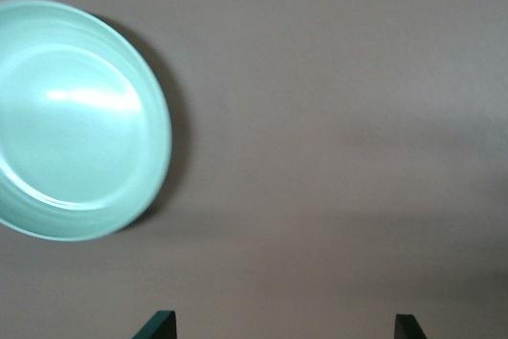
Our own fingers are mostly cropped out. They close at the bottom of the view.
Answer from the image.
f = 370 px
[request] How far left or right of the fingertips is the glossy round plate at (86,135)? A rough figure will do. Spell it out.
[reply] seven inches left
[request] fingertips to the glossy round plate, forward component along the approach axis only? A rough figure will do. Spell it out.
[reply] seven inches
